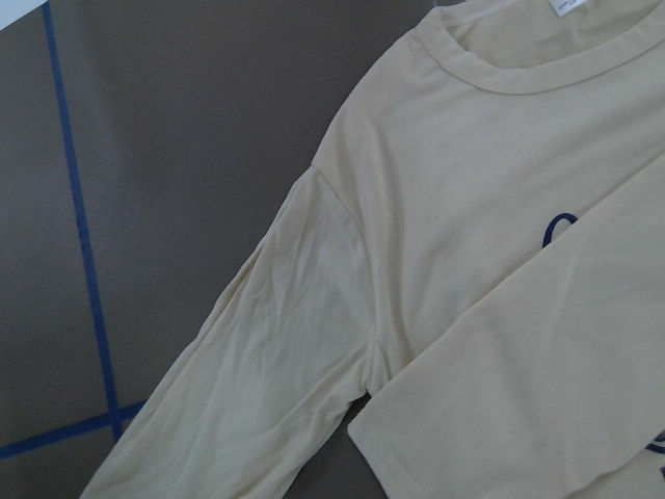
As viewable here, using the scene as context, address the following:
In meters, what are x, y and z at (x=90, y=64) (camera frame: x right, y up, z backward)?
(-0.222, 0.167, -0.438)

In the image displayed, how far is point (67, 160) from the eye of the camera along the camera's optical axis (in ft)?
1.409

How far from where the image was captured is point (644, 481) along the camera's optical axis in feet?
0.839

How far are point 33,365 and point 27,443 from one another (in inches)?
2.49

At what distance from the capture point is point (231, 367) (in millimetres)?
346

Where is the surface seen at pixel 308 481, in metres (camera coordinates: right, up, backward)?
(-0.017, -0.155, -0.318)

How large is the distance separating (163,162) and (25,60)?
0.688 ft

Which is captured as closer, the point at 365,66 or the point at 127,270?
the point at 365,66

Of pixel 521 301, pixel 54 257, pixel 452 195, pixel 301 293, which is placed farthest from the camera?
pixel 54 257

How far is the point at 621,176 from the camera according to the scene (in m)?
0.284

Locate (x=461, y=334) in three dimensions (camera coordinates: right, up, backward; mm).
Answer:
(77, -52, -290)

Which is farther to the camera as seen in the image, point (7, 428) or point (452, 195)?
point (7, 428)

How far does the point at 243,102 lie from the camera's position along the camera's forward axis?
1.243 feet

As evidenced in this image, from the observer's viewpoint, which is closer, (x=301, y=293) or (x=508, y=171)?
(x=508, y=171)

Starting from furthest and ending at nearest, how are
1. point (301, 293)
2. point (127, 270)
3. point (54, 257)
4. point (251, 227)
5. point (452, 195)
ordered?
point (54, 257), point (127, 270), point (251, 227), point (301, 293), point (452, 195)

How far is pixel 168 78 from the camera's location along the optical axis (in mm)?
406

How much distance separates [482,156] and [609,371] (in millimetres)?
146

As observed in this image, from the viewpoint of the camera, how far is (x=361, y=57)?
1.157ft

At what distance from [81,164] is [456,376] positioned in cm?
35.9

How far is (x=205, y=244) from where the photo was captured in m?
0.371

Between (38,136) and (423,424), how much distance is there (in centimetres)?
41.9

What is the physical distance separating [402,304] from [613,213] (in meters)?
0.135

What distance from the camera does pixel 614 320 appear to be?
10.60 inches
